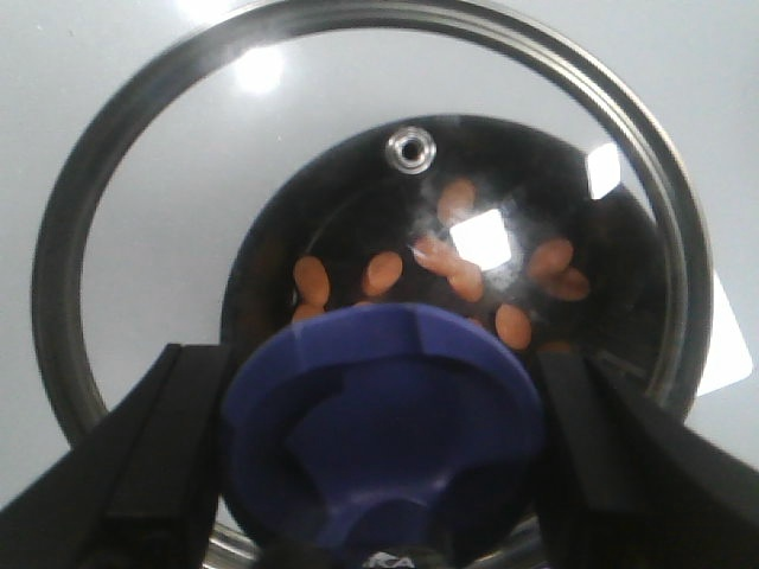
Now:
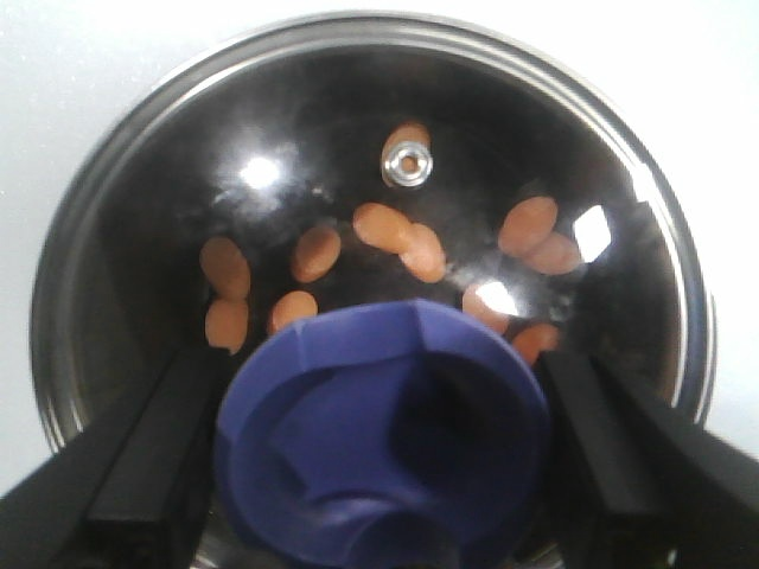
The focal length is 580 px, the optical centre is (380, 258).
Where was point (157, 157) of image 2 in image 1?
[295, 186]
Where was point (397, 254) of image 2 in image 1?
[446, 277]
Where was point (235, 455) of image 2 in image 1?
moved
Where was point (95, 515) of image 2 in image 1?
on the gripper
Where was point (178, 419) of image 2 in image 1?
on the gripper
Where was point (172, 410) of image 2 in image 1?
on the gripper
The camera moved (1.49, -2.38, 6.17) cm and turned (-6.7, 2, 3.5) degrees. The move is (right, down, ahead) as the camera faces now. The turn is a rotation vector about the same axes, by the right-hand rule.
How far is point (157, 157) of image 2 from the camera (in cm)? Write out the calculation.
In image 1: (295, 186)
Lens distortion: small
Corrected for the turn = (295, 186) rotated by (6.7, -2, -3.5) degrees = (266, 121)
Shift in x = 266 - 157 = 109 px
Pixels from centre = 266 - 380 = -114 px
Depth = (focal length × move right - pixels from centre × move ahead) / shift = (580 × 1.49 - (-114) × 6.17) / 109 = (864.2 - (-703.38)) / 109 = 1567.58 / 109 = 14.4 cm
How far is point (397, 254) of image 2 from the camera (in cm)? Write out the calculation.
In image 1: (446, 277)
Lens distortion: small
Corrected for the turn = (446, 277) rotated by (6.7, -2, -3.5) degrees = (425, 206)
Shift in y = 206 - 254 = -48 px
Pixels from centre = 206 - 258 = -52 px
Depth = (focal length × move down - pixels from centre × move ahead) / shift = (580 × (-2.38) - (-52) × 6.17) / (-48) = (-1380.4 - (-320.84)) / (-48) = -1059.56 / (-48) = 22.1 cm
